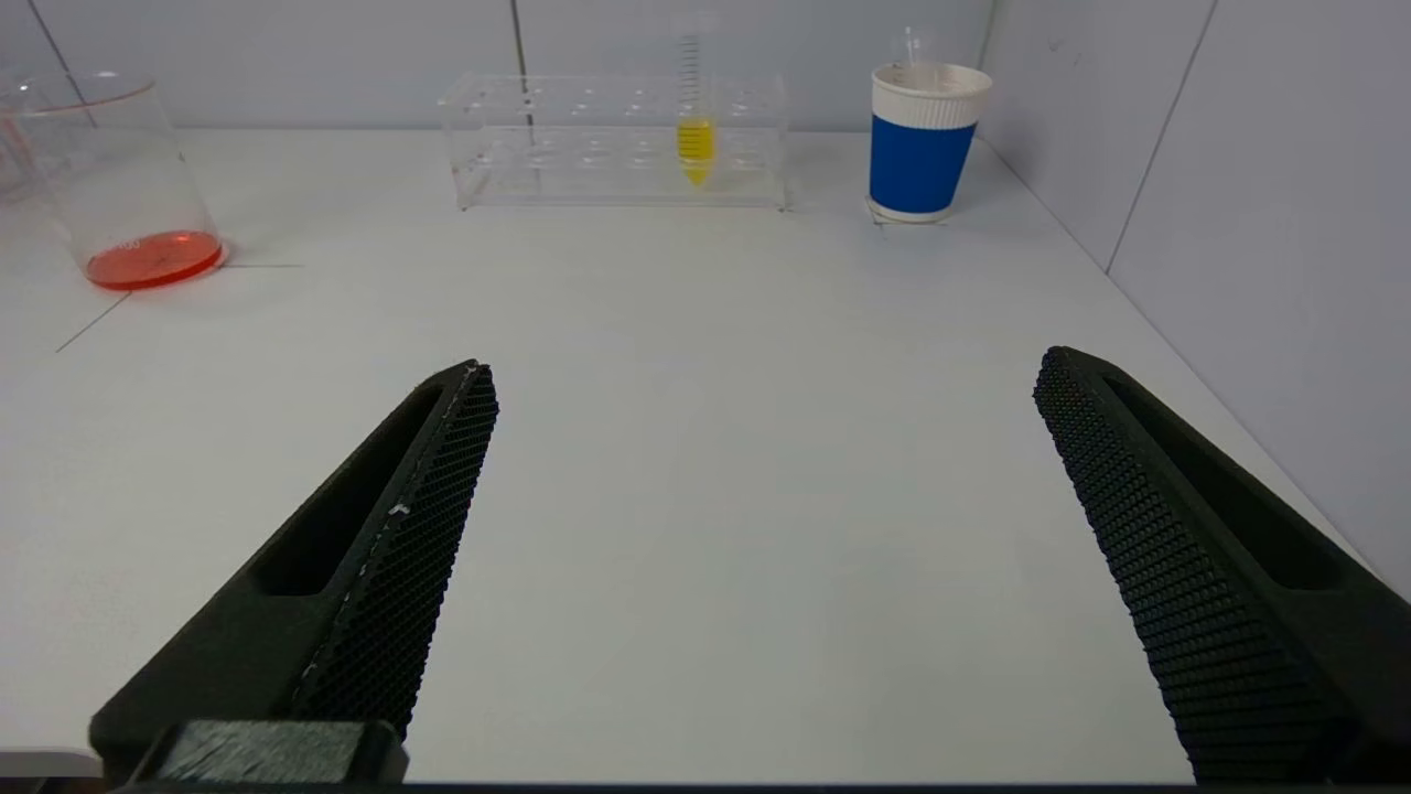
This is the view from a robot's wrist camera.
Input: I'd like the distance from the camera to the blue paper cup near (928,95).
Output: Roughly 17 inches
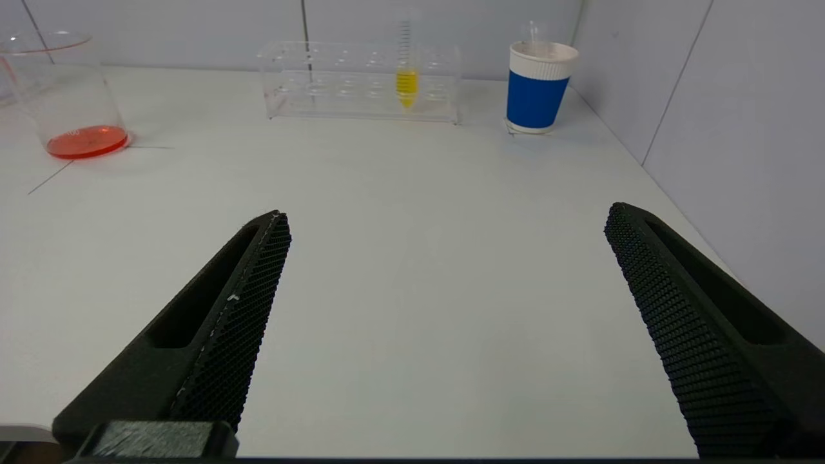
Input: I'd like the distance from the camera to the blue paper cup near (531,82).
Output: Roughly 18 inches
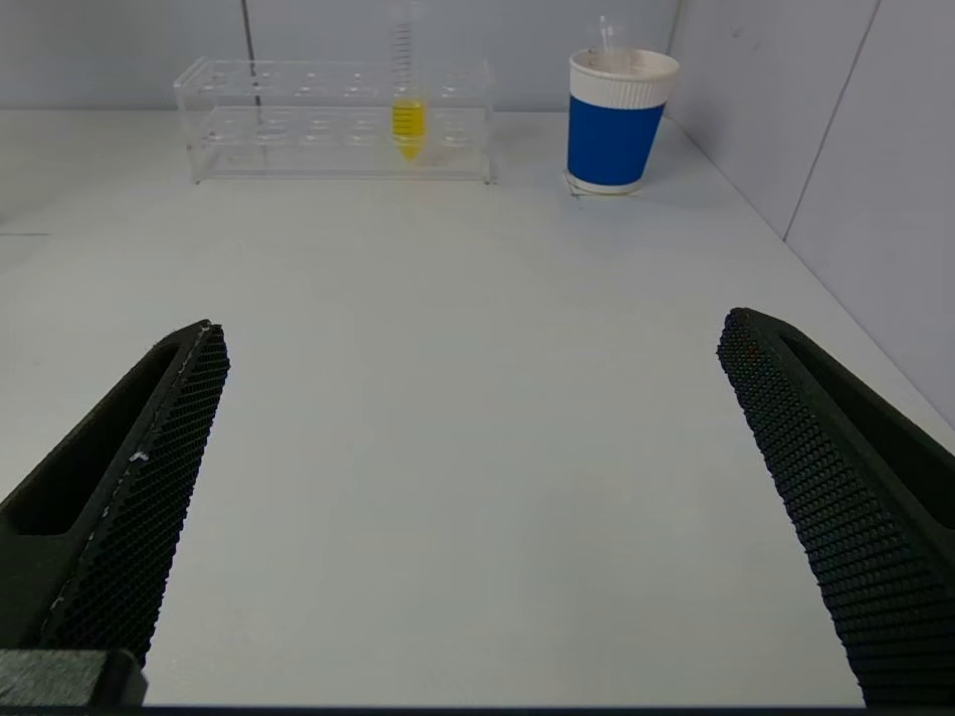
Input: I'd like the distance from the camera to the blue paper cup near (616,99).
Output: Roughly 18 inches
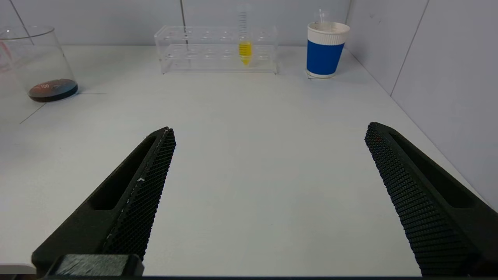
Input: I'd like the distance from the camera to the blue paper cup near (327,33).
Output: Roughly 17 inches
